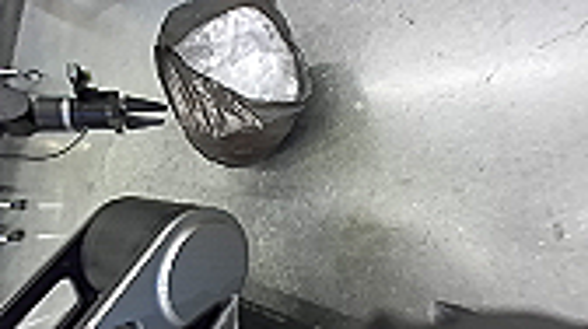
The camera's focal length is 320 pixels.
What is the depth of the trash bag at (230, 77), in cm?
57.3
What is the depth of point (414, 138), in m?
0.552
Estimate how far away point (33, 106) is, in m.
0.542
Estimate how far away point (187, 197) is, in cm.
89.2
